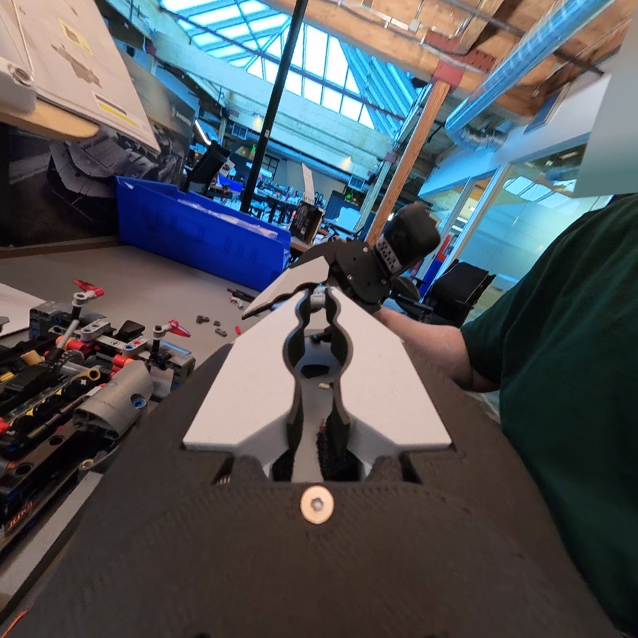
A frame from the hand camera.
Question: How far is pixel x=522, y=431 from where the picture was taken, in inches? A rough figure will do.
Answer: 11 in

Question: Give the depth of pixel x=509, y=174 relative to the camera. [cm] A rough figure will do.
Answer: 368 cm

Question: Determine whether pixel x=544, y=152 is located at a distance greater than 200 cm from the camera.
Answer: yes

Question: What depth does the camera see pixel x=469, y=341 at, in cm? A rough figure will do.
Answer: 42 cm

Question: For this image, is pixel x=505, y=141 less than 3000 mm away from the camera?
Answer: no

